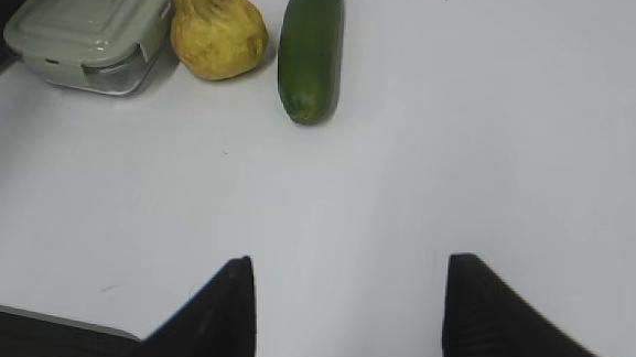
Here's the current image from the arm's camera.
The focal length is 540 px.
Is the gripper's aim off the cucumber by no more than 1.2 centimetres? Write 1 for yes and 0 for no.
0
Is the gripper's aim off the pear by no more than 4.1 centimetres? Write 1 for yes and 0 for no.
0
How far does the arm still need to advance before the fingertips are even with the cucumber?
Roughly 33.2 centimetres ahead of the tips.
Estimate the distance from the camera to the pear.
Roughly 40.7 centimetres.
